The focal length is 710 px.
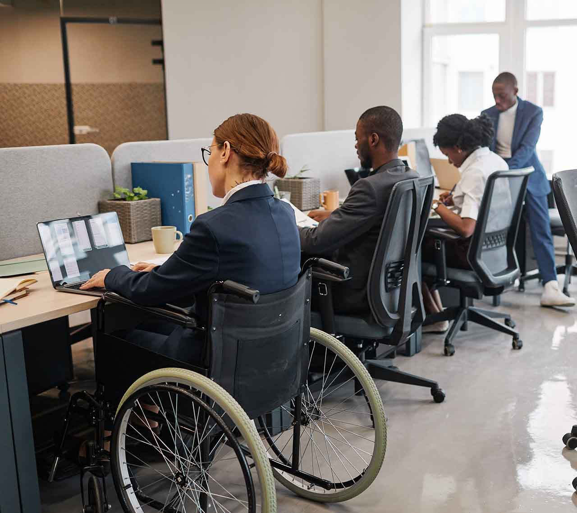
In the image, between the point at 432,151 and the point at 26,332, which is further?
the point at 432,151

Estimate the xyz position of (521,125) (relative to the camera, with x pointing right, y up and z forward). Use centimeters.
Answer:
(140, 79, 428)

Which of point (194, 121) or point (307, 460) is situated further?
point (194, 121)

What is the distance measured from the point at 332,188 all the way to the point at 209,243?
239 centimetres

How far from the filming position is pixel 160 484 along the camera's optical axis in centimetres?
227

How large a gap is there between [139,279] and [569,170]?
1.43 metres

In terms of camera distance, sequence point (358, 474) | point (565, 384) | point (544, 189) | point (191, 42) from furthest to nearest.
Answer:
point (191, 42) > point (544, 189) > point (565, 384) > point (358, 474)

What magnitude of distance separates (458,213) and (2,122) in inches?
134

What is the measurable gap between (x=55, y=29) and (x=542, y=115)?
3422mm

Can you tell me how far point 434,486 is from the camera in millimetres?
2221

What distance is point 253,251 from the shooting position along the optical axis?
172cm

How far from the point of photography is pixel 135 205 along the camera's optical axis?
2803 millimetres

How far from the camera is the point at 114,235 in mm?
2303

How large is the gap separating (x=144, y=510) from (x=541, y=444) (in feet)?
4.49

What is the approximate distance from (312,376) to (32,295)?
1.32 metres

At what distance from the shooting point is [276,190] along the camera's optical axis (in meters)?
3.50

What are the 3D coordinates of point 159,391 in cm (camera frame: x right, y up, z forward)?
(-33, -34, 180)

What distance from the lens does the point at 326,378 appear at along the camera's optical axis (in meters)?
2.65

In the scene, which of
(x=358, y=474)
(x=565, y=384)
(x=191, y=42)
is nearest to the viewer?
(x=358, y=474)

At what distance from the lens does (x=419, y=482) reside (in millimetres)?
2242

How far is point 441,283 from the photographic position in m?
3.38

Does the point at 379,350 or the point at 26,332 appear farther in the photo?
the point at 379,350

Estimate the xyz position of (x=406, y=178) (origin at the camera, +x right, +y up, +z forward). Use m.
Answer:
(0.42, 0.27, 2.50)
